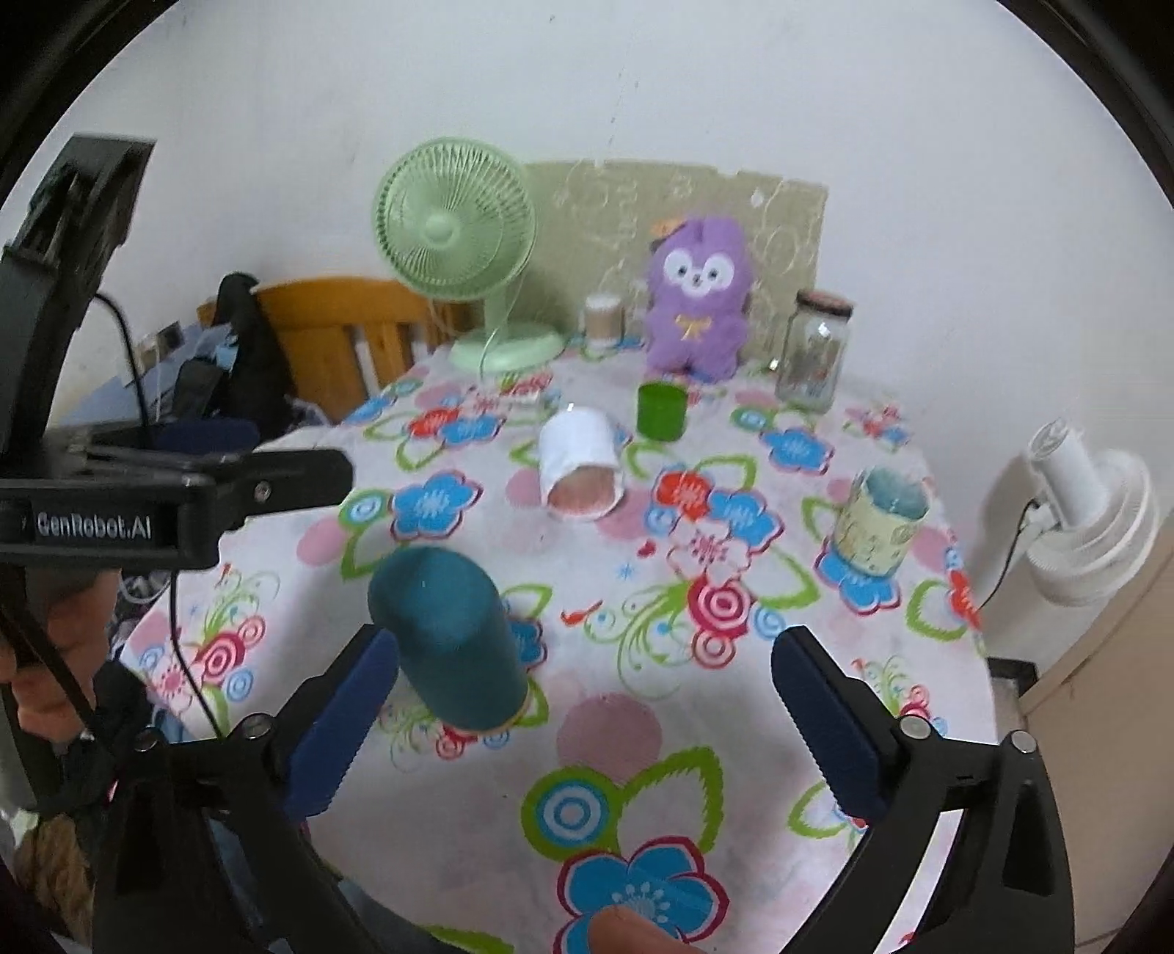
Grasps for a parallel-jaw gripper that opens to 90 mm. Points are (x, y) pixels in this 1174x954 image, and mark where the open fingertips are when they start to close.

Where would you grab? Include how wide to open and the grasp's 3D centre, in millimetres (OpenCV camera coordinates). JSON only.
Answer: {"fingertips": [[527, 467], [629, 459]], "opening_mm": 83, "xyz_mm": [-5, -30, 364]}

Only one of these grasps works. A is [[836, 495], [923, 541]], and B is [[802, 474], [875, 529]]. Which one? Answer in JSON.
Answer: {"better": "A", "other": "finger_hits_object"}

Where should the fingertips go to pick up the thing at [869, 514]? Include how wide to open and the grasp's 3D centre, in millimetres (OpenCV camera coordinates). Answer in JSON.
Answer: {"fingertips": [[835, 492], [925, 545]], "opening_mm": 88, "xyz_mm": [233, 14, 301]}

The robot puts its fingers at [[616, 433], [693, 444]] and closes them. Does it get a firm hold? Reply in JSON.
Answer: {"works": false, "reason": "slips"}

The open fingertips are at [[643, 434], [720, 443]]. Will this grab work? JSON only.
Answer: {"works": false, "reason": "slips"}

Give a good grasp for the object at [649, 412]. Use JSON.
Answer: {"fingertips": [[627, 415], [694, 420]]}

